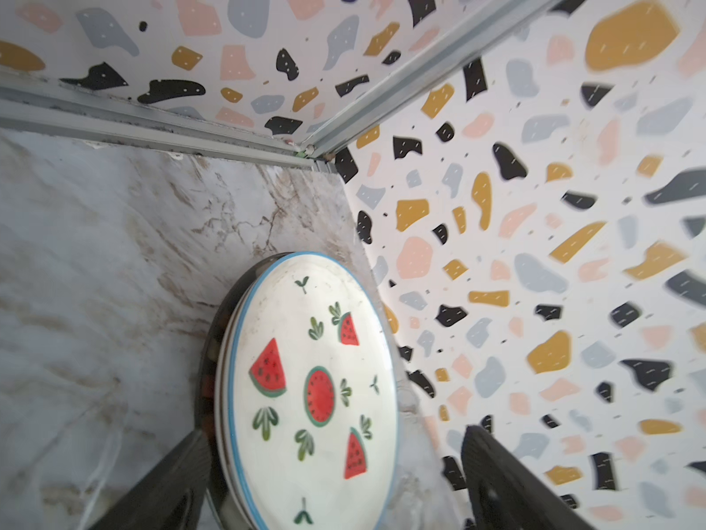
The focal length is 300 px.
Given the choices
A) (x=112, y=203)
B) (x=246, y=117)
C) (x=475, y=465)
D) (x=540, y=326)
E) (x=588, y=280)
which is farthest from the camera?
(x=540, y=326)

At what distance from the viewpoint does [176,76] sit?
25.1 cm

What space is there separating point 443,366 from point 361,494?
266 mm

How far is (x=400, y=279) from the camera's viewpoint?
466 millimetres

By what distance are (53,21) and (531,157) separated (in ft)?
1.43

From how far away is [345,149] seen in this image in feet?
1.53

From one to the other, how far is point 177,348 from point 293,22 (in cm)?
25.9

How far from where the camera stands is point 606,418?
0.38 m

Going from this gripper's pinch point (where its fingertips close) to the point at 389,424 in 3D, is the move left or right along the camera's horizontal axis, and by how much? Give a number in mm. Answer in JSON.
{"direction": "right", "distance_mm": 43}

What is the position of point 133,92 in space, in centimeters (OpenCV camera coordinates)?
(-18.5, -13.5, 24.4)

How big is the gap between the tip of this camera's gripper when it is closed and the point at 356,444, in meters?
0.18

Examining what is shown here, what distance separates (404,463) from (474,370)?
162mm

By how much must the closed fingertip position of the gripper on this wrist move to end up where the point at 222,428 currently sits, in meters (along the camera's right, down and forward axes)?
(-0.062, 0.026, 0.058)

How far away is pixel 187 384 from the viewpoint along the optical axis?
17.6cm

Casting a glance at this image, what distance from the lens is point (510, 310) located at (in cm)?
40.9

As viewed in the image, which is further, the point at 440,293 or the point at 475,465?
the point at 440,293

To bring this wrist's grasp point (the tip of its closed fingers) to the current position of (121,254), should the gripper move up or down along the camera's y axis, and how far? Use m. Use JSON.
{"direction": "up", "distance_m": 0.061}

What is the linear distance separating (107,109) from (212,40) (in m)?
0.10

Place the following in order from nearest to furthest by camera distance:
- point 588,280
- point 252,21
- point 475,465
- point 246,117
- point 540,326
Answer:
point 475,465 < point 252,21 < point 246,117 < point 588,280 < point 540,326

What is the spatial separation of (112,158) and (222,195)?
0.08 m

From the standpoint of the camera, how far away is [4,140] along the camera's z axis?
0.457ft

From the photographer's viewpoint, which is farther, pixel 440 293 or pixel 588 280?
pixel 440 293

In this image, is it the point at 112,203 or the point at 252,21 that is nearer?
the point at 112,203

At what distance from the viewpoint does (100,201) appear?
166 mm

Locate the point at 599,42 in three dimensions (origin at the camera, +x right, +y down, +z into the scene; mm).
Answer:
(249, -210, 329)

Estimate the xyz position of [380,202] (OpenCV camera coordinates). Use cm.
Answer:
(4.0, -8.7, 45.8)

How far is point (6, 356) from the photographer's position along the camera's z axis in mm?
117
